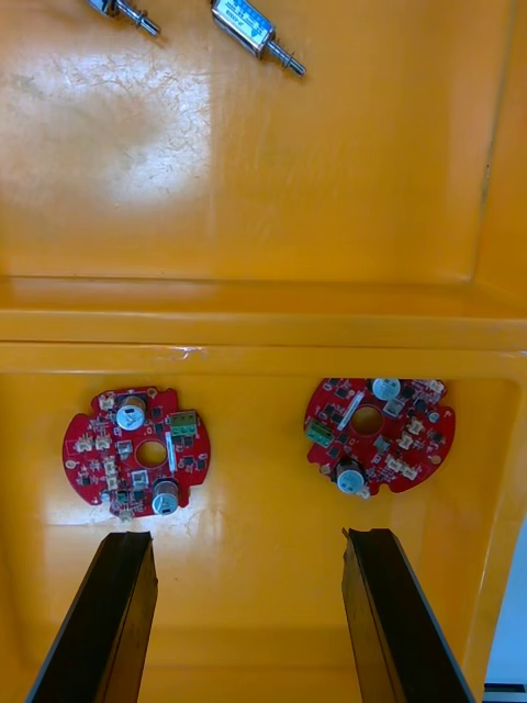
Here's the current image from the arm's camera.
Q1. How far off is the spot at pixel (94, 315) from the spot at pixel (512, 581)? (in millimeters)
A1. about 348 mm

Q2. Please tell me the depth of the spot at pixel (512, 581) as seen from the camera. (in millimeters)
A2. about 317 mm

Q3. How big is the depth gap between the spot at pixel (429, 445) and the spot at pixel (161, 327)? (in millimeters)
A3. about 72 mm

